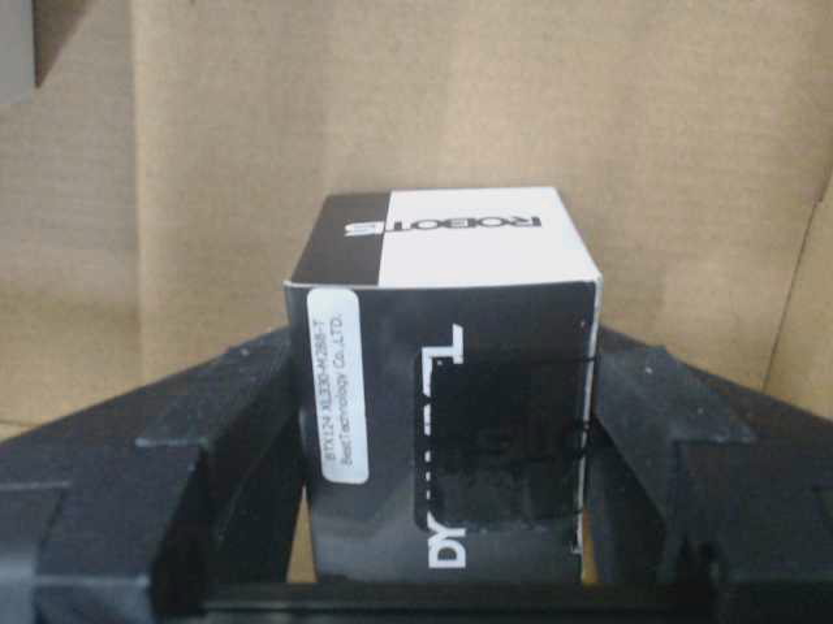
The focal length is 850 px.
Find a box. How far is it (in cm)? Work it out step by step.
Pixel: (444, 306)
Edge pixels: (298, 384), (590, 384)
Span in the image = 590 - 298 = 292 px
True span ≈ 4.4 cm
Distance = focal length · true span / span in the image = 850 · 4.4 / 292 = 12.8 cm
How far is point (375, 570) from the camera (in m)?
0.14
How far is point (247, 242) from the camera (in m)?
0.18
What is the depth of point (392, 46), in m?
0.16
